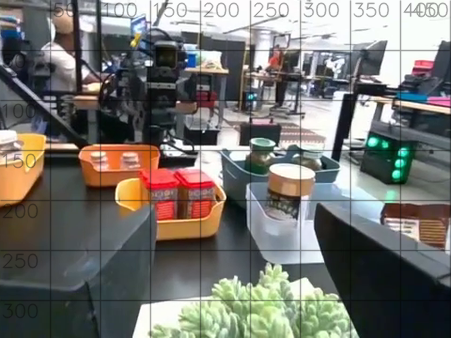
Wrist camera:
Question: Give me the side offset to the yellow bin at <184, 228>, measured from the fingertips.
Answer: Left 1.5 inches

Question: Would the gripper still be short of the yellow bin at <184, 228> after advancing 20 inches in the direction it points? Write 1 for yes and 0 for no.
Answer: 0

